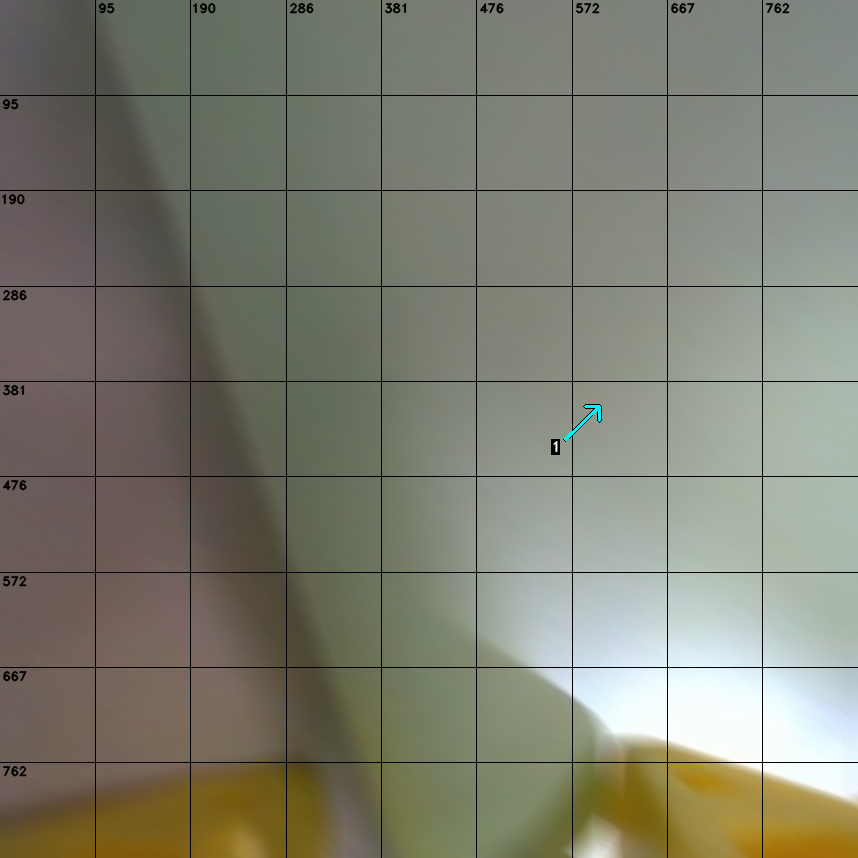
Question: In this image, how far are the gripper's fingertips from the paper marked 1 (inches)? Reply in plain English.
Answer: The separation between the fingertips and the paper marked 1 measures 2 in.

